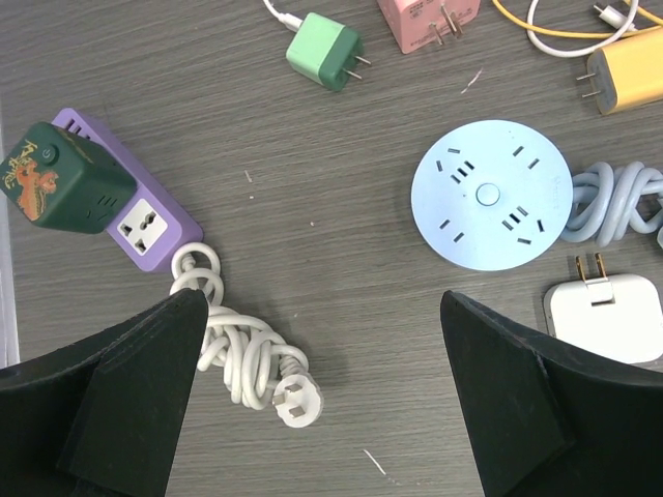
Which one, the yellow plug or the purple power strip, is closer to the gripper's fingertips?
the purple power strip

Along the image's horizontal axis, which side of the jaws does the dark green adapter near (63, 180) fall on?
left

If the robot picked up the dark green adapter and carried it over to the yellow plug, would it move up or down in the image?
up

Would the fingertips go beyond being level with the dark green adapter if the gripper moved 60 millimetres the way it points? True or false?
false

